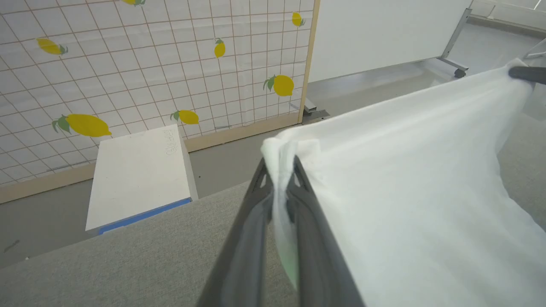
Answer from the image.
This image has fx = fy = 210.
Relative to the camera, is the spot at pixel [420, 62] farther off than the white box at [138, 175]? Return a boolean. True
